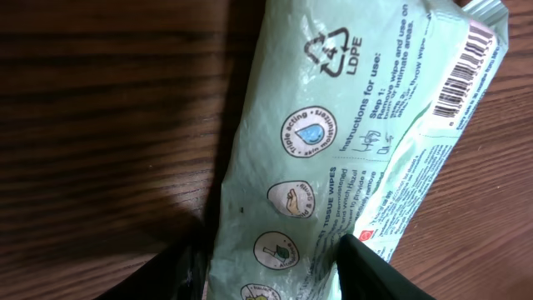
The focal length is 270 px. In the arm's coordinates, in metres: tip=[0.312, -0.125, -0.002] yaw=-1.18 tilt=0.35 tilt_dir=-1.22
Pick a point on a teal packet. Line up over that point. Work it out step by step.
Teal packet: at (375, 69)
Spot straight below the gripper: (264, 246)
Error right in the image ~ 0.022 m
Error up in the image ~ 0.062 m
Image right, in the arm's axes = (cos(yaw), sin(yaw)) = (cos(-1.18), sin(-1.18)) = (0.381, -0.925)
Image up, in the arm's axes = (-sin(yaw), cos(yaw)) = (0.925, 0.381)
Move = error right * image right + error up * image up = 0.022 * (0.381, -0.925) + 0.062 * (0.925, 0.381) = (0.066, 0.003) m
New position = tip + move = (0.312, -0.125) + (0.066, 0.003) = (0.378, -0.122) m
Distance to move = sqrt(0.066**2 + 0.003**2) = 0.066 m
Lined up to begin with (within 0.02 m)? 0.066 >= 0.02, so no
